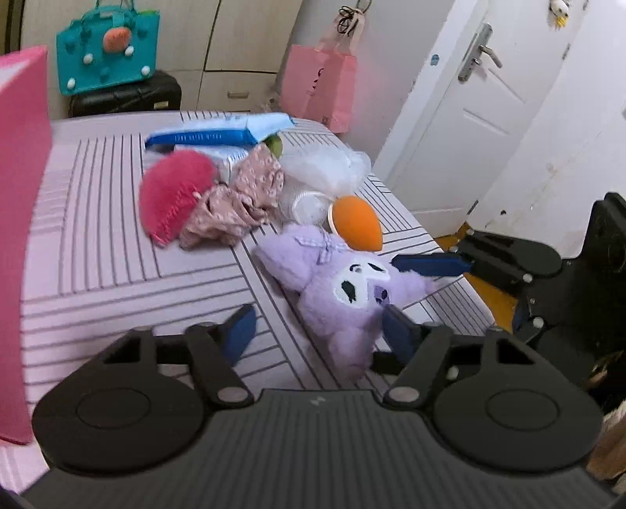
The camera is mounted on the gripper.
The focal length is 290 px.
> The orange egg-shaped sponge near (356,226) and the pink paper bag near (319,89): which one is nearer to the camera?
the orange egg-shaped sponge
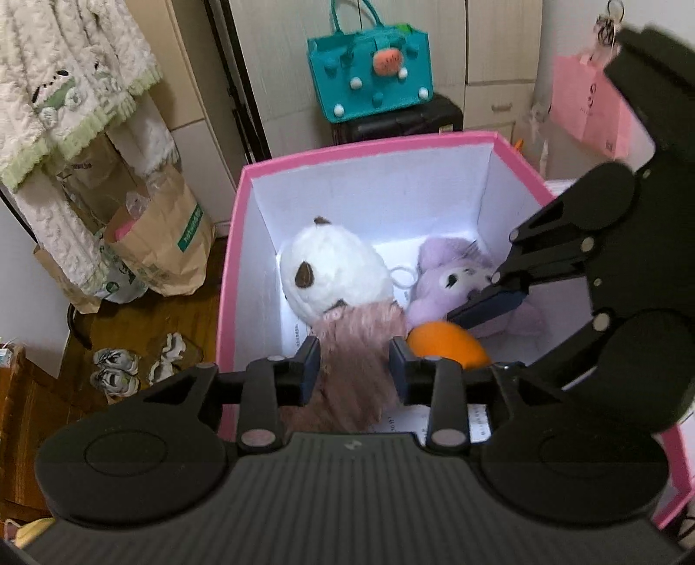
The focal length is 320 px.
> The white plush near (334,273) and the pink bag near (590,108): which one is nearer to the camera?
the white plush
